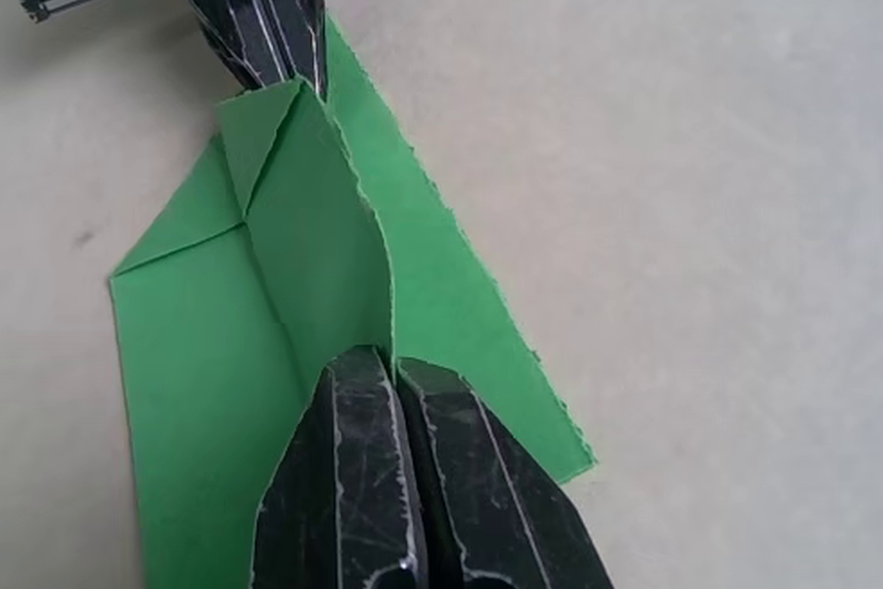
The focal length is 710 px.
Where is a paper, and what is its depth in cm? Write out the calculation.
Location: (219, 313)
Edge pixels: (131, 431), (465, 242)
Size in the image = √((465 - 131)² + (431 - 242)²) = 384 px
Actual size ≈ 7.3 cm
Depth = focal length · actual size / size in the image = 710 · 7.3 / 384 = 13.5 cm
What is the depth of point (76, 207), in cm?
17.6
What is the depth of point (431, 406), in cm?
7.6
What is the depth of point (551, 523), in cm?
6.3
